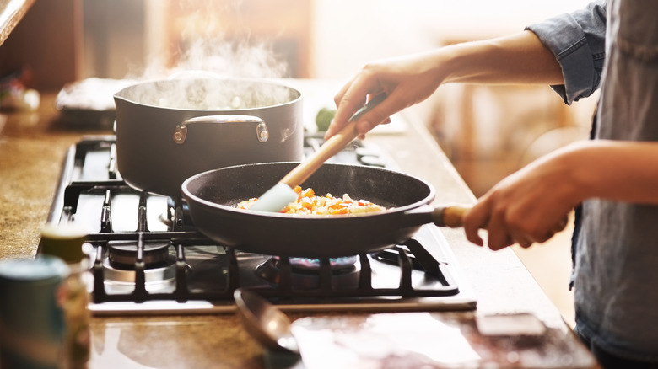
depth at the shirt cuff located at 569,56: 139.6 centimeters
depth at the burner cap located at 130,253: 129.8 centimeters
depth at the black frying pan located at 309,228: 119.5 centimeters
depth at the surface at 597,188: 108.3 centimeters
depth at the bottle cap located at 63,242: 102.2 centimeters
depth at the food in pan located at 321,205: 137.6 centimeters
